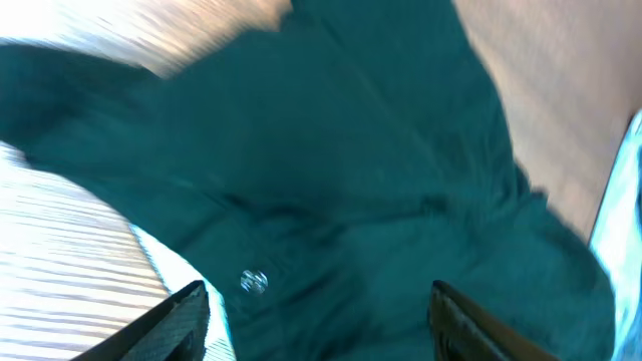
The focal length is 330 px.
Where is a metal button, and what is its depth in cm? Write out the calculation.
Location: (253, 279)
Edge pixels: (240, 281), (266, 283)
Apparent size = √((266 - 240)² + (283 - 281)²) = 26 px
True size ≈ 1.8 cm
Depth = focal length × true size / apparent size = 330 × 1.8 / 26 = 22.8 cm
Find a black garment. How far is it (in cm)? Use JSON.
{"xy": [306, 161], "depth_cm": 23.5}
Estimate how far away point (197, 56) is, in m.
0.19
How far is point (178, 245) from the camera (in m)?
0.20
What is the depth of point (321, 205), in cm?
24.5
